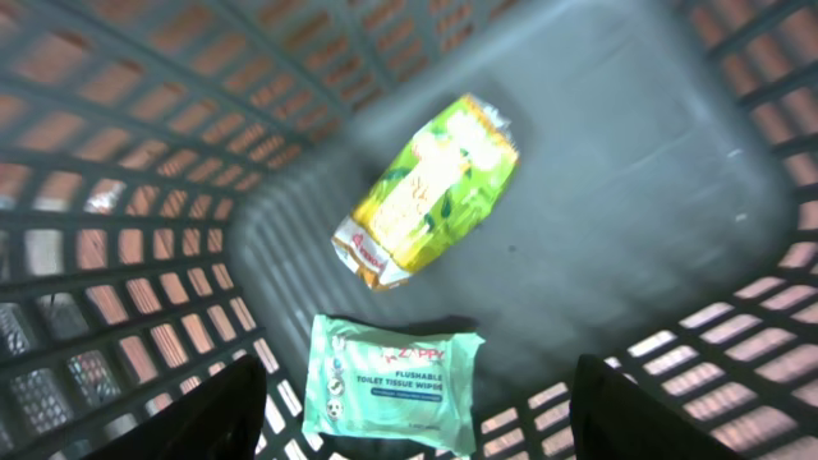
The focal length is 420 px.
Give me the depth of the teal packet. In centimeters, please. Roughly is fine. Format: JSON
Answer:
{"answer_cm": 28}
